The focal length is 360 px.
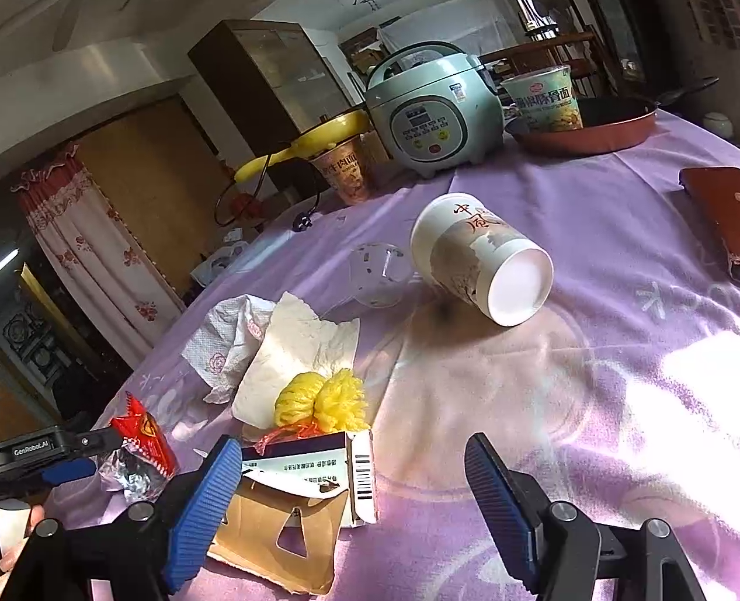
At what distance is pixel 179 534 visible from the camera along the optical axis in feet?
0.198

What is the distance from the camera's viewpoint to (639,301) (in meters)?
0.169

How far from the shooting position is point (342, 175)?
0.622 meters

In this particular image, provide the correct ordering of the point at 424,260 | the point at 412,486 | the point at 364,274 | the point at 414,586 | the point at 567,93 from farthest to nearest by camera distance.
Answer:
the point at 567,93 > the point at 364,274 > the point at 424,260 > the point at 412,486 > the point at 414,586

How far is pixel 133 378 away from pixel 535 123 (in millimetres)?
720

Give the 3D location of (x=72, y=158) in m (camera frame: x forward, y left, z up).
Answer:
(1.414, 1.671, 0.893)

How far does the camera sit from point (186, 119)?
2243mm

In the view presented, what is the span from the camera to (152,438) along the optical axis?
22.1cm

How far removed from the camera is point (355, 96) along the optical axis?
412.9cm

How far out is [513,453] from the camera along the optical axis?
0.462ft

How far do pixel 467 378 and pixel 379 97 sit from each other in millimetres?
478

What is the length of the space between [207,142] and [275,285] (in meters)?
2.527

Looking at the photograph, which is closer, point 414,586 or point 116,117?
point 414,586

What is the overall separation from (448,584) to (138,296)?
6.825 feet

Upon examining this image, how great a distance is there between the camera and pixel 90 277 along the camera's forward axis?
4.834 ft

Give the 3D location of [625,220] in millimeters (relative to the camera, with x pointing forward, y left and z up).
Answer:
(236, -209, 73)

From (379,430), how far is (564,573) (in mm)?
151

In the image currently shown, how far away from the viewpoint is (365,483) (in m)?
0.141

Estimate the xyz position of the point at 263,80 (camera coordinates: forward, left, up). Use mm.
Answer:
(2060, 701, 1539)

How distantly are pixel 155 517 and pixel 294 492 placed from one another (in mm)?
89

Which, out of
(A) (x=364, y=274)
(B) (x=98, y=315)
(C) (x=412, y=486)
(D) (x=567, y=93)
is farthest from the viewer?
(B) (x=98, y=315)

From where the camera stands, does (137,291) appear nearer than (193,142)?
Yes

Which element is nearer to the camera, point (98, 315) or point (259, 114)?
point (98, 315)
